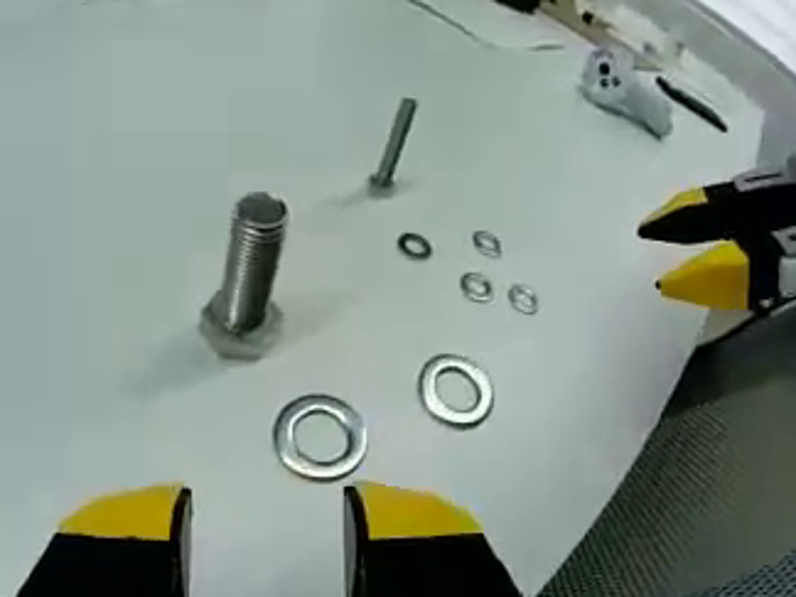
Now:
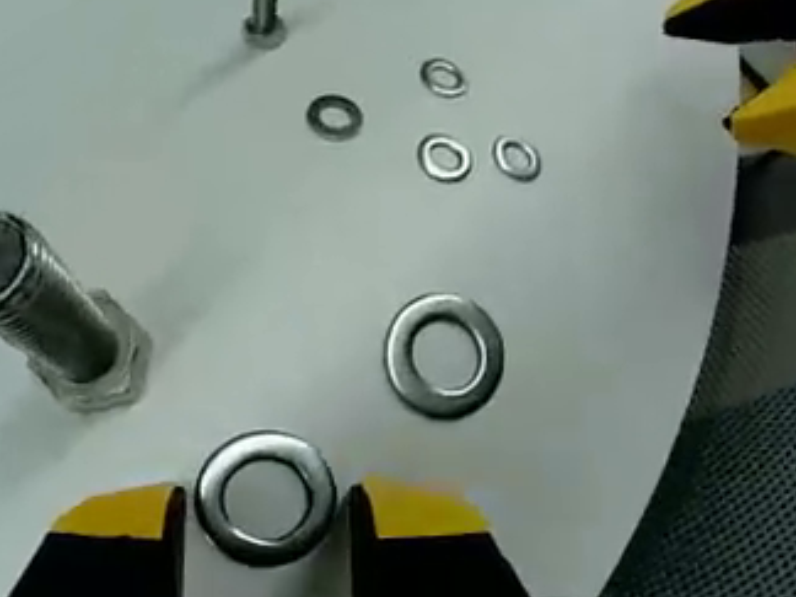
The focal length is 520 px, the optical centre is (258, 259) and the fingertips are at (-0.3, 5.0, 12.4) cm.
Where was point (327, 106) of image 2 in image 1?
[411, 239]
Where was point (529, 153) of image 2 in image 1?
[532, 299]
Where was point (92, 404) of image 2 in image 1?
[237, 350]
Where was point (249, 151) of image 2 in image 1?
[358, 250]
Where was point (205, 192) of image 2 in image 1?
[326, 264]
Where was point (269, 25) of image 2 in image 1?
[386, 182]
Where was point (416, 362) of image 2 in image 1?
[438, 389]
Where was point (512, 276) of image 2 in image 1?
[507, 362]
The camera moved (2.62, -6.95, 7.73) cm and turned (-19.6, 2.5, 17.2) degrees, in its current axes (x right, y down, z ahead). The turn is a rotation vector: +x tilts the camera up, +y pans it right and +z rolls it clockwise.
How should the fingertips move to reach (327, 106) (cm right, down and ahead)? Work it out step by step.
Match in image 1: (411, 239)
Lens distortion: small
Without the rotation = (411, 239) rotated by (19.6, -2.5, -17.2) degrees = (358, 9)
Parallax in y = 9 − 106 = -97 px
Pixels from centre = 9 − 259 = -250 px
Depth = (focal length × move down − pixels from centre × move ahead) / parallax = (520 × (-6.95) − (-250) × 7.73) / (-97) = (-3614 − (-1932.5)) / (-97) = -1681.5 / (-97) = 17.3 cm
Right of the camera ≈ 2.4 cm
Down from the camera ≈ -5.3 cm
Offset = (right, down, depth) − fingertips = (2.4, -5.3, 17.3) − (-0.3, 5.0, 12.4) = (2.7, -10.3, 4.9) cm
Between the fingers? no
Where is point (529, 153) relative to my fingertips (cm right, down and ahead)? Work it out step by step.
Match in image 1: (532, 299)
Lens distortion: large, but it mostly cancels out here
Without the rotation = (532, 299) rotated by (19.6, -2.5, -17.2) degrees = (491, 37)
Parallax in y = 37 − 153 = -116 px
Pixels from centre = 37 − 259 = -222 px
Depth = (focal length × move down − pixels from centre × move ahead) / parallax = (520 × (-6.95) − (-222) × 7.73) / (-116) = (-3614 − (-1716.06)) / (-116) = -1897.94 / (-116) = 16.4 cm
Right of the camera ≈ 9.7 cm
Down from the camera ≈ -3.7 cm
Offset = (right, down, depth) − fingertips = (9.7, -3.7, 16.4) − (-0.3, 5.0, 12.4) = (10.0, -8.7, 4.0) cm
Between the fingers? no
